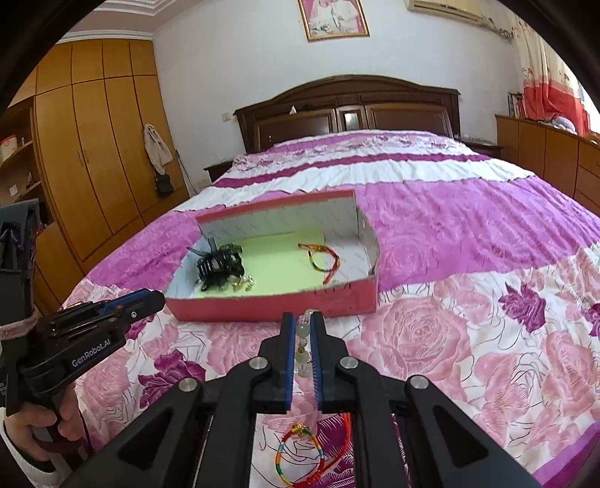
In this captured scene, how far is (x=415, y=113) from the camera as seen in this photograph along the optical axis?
4.738 feet

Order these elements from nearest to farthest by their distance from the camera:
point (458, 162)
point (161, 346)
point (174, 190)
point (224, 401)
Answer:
point (224, 401) < point (161, 346) < point (458, 162) < point (174, 190)

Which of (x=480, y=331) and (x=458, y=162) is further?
(x=458, y=162)

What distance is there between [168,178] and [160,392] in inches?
94.30

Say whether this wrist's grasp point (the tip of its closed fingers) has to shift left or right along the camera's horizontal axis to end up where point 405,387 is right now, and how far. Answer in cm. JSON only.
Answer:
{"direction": "right", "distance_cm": 3.4}

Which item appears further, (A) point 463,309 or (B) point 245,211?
(B) point 245,211

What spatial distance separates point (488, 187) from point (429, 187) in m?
0.18

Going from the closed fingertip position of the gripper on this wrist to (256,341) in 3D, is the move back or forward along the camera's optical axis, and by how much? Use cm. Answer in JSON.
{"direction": "forward", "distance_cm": 10.9}

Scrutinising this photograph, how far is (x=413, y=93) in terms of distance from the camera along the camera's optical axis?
1398 millimetres

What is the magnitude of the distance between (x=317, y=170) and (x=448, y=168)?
1.575 ft

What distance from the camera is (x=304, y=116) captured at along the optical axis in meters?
1.68

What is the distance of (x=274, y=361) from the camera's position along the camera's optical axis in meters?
0.08

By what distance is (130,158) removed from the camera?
1.54 m

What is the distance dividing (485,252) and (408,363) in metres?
0.22

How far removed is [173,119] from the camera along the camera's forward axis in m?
1.89

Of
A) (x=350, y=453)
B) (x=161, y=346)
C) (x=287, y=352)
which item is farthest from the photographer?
(x=161, y=346)

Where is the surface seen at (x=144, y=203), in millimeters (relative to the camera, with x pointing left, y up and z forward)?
(1492, 548, 1786)

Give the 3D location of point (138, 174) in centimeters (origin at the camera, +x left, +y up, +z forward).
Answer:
(153.5, 81.6, 167.2)

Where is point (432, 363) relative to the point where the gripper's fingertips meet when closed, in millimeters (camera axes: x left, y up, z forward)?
(-116, -55, 36)

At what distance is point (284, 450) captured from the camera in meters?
0.13

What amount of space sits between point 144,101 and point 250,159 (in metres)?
1.58

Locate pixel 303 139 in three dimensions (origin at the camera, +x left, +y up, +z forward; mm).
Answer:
(-17, 890, 1529)

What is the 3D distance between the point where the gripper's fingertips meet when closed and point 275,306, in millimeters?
113

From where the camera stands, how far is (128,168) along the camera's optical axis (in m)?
1.54

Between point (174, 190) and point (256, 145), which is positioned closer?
point (256, 145)

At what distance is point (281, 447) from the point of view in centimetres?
13.5

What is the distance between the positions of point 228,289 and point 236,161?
4.873 ft
